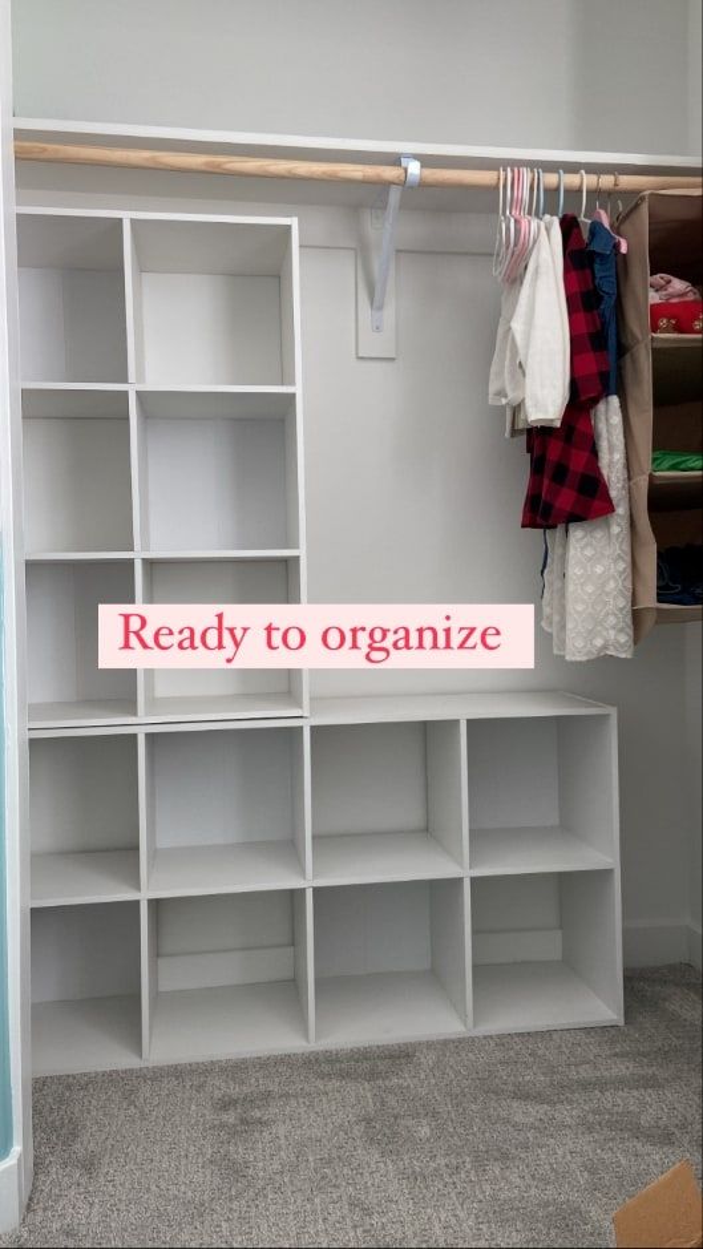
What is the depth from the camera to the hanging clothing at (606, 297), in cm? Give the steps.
Opposite edges: (595, 218), (617, 394)
Actual span across the line of sight: about 37.3 cm
Span in the image = sqrt((617 - 595)^2 + (394 - 218)^2) = 177 px
Focal length: about 970 px
Distance from the camera = focal length * actual span / span in the image = 970 * 37.3 / 177 = 204.4 cm
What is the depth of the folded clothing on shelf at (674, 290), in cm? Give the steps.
Opposite edges: (649, 295), (699, 291)
Actual span across the line of sight: about 11.0 cm
Span in the image = sqrt((699 - 649)^2 + (295 - 291)^2) = 50 px
Distance from the camera = focal length * actual span / span in the image = 970 * 11.0 / 50 = 213.4 cm
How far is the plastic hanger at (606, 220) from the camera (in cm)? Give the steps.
Opposite edges: (611, 176), (621, 254)
Actual span across the line of sight: about 16.9 cm
Span in the image = sqrt((621 - 611)^2 + (254 - 176)^2) = 79 px
Distance from the camera = focal length * actual span / span in the image = 970 * 16.9 / 79 = 207.5 cm
